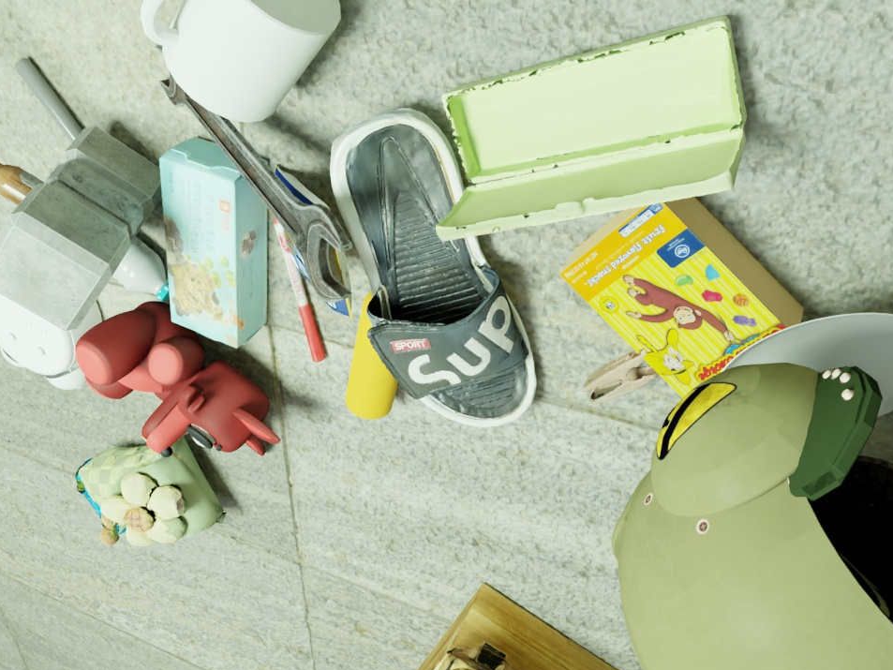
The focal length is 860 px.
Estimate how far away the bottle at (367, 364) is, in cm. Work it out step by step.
Opposite edges: (377, 298), (355, 415)
True size across the view: about 10.0 cm
Size in pixels = sqrt((377 - 355)^2 + (415 - 298)^2) = 119 px
Distance = focal length * true size / size in pixels = 860 * 10.0 / 119 = 72.3 cm
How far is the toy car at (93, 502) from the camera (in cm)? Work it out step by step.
Opposite edges: (82, 464), (117, 534)
True size across the view: about 9.8 cm
Size in pixels = sqrt((117 - 82)^2 + (534 - 464)^2) = 78 px
Distance = focal length * true size / size in pixels = 860 * 9.8 / 78 = 108.1 cm
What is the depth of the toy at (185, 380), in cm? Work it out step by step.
Opposite edges: (108, 318), (263, 455)
True size across the view: about 19.9 cm
Size in pixels = sqrt((263 - 108)^2 + (455 - 318)^2) = 207 px
Distance = focal length * true size / size in pixels = 860 * 19.9 / 207 = 82.7 cm
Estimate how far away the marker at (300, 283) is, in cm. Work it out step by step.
Opposite edges: (280, 223), (319, 361)
True size across the view: about 12.6 cm
Size in pixels = sqrt((319 - 280)^2 + (361 - 223)^2) = 143 px
Distance = focal length * true size / size in pixels = 860 * 12.6 / 143 = 75.8 cm
